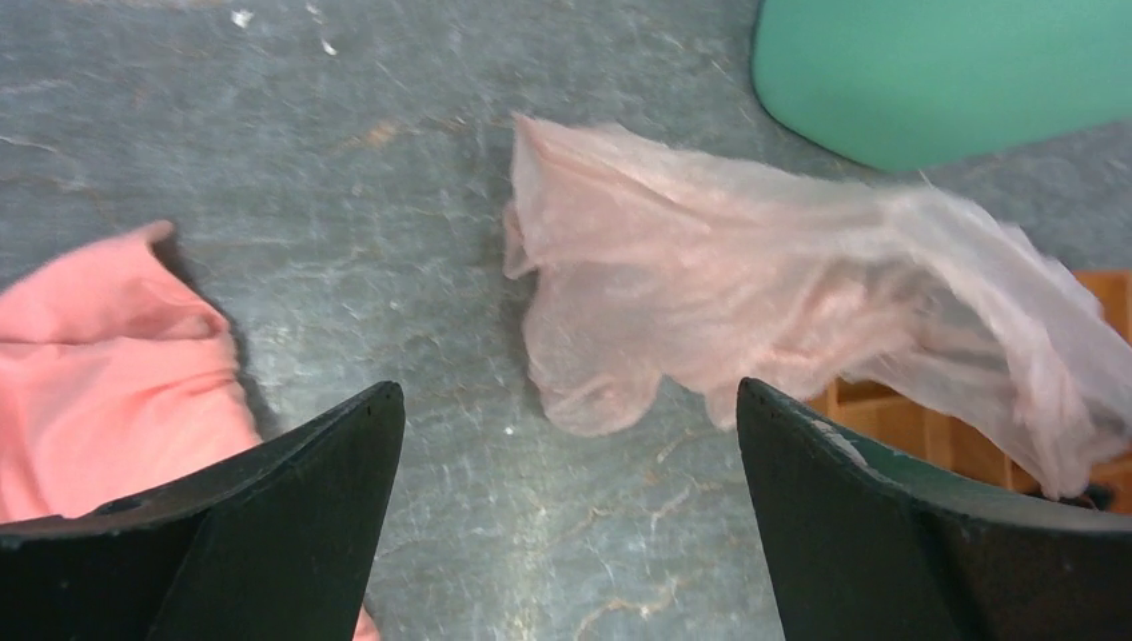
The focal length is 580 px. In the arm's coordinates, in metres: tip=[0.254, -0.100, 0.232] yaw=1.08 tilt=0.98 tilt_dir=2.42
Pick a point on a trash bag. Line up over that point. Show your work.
Trash bag: at (729, 270)
Where the gripper would land: (455, 374)
Error right in the image ≈ 0.123 m
Error up in the image ≈ 0.054 m
Image right, in the arm's axes = (cos(yaw), sin(yaw)) = (cos(1.08), sin(1.08)) = (0.471, 0.882)
Image up, in the arm's axes = (-sin(yaw), cos(yaw)) = (-0.882, 0.471)
Move = error right · image right + error up · image up = 0.123 · (0.471, 0.882) + 0.054 · (-0.882, 0.471) = (0.010, 0.134) m
Goal = tip + move = (0.254, -0.100) + (0.010, 0.134) = (0.264, 0.034) m
Length of the move = √(0.010² + 0.134²) = 0.134 m
Already lined up (within 0.02 m)? 0.134 ≥ 0.02, so no
